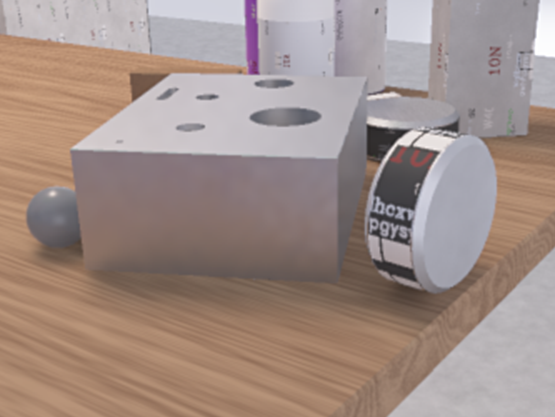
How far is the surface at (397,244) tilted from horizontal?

84 deg.

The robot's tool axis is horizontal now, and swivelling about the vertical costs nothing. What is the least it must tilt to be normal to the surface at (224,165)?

0 deg.

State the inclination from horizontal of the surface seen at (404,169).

44 deg.

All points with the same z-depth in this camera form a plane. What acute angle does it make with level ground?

69 deg.

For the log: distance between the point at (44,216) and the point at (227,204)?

11.7 cm.

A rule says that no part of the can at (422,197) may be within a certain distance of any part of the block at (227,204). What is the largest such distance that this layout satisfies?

2.1 cm.

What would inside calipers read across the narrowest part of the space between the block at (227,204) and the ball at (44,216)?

0.9 cm.

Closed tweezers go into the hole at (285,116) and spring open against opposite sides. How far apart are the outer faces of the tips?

4.4 cm.

